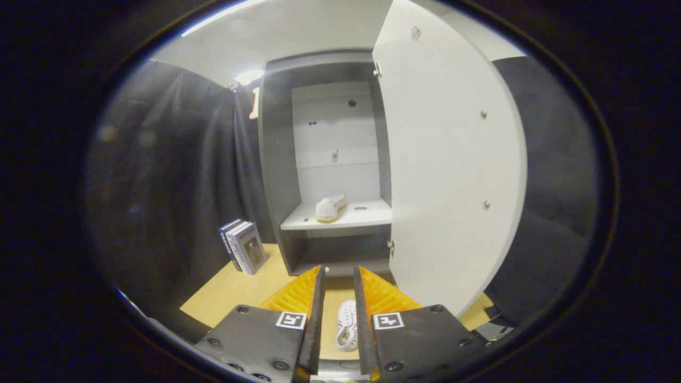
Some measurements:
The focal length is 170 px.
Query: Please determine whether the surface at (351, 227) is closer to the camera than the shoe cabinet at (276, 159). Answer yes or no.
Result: no
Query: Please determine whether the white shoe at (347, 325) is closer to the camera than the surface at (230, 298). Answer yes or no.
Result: yes
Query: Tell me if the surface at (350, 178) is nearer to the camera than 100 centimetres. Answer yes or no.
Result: yes
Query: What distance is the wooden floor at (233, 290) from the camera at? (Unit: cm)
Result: about 50.9 centimetres
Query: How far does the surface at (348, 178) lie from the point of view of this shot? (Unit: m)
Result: about 0.715 metres
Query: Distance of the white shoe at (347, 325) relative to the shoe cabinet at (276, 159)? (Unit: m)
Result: about 0.595 metres
